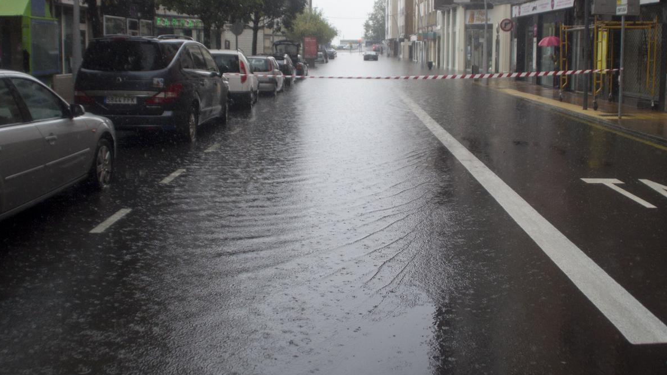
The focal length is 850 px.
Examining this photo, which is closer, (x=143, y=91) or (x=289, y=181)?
(x=289, y=181)

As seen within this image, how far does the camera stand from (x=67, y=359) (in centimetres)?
422

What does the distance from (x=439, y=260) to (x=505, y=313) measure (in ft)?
4.36

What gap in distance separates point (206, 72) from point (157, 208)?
22.6 ft

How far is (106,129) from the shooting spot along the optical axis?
9.33 meters

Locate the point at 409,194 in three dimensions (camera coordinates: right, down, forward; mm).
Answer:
(811, 72, 9071)

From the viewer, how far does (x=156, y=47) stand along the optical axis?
510 inches

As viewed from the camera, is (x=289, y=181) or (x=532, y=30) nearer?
(x=289, y=181)

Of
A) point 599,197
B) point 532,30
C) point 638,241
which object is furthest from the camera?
point 532,30

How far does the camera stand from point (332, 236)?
700 centimetres

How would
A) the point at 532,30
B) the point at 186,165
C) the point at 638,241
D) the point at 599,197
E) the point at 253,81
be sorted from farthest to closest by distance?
the point at 532,30, the point at 253,81, the point at 186,165, the point at 599,197, the point at 638,241

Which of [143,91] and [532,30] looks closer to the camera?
[143,91]

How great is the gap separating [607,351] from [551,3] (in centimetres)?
2948

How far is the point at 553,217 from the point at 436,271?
231 centimetres

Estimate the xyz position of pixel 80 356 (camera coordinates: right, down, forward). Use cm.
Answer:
(-126, 84, 426)

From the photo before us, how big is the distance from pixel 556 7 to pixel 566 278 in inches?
1070

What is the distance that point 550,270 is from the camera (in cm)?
594

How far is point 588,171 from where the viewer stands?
426 inches

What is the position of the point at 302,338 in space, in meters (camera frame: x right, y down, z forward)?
(-0.17, 0.80, 4.52)

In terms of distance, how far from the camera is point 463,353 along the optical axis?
429 cm

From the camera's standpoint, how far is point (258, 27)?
5561 cm

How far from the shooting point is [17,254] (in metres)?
6.41

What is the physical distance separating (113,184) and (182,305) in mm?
4923
